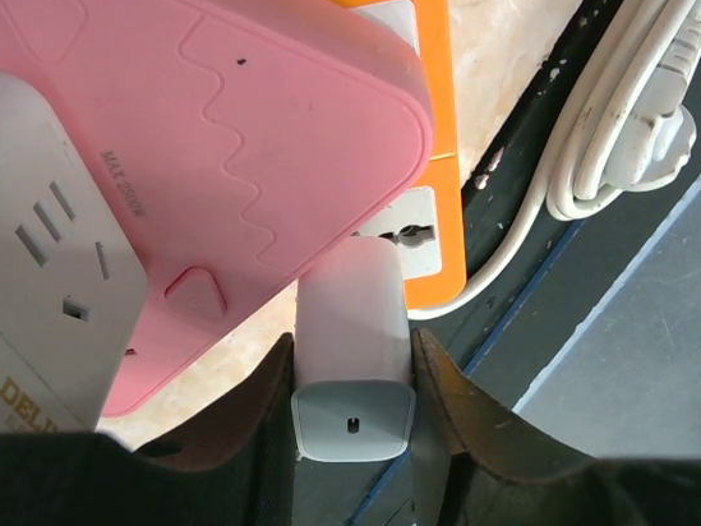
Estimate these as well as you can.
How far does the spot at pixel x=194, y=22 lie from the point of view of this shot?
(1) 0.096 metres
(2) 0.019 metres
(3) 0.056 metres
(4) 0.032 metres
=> (1) 0.096 metres
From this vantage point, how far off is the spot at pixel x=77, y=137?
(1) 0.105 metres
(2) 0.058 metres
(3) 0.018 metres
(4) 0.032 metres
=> (1) 0.105 metres
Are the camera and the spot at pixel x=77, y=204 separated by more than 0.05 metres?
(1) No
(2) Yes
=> (2) Yes
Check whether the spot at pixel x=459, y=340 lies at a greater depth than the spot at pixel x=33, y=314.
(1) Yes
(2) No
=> (1) Yes
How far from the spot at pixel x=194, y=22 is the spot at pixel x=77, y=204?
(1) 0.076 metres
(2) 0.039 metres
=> (2) 0.039 metres
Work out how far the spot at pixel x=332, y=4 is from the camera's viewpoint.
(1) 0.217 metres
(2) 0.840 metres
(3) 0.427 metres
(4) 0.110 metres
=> (4) 0.110 metres
